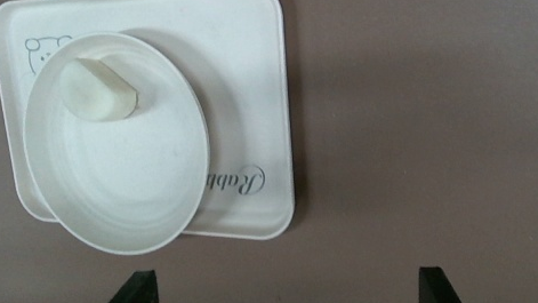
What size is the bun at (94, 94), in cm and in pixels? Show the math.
Real size ≈ 6.3 cm
Opposite edges: (64, 69), (123, 117)
Size in the image = √((123 - 64)² + (117 - 69)²) = 76 px
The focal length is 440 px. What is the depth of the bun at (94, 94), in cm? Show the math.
Distance = focal length × real size / size in the image = 440 × 6.3 / 76 = 36.5 cm
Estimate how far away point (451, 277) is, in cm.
35.0
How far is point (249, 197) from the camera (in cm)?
38.8
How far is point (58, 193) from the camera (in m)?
0.428
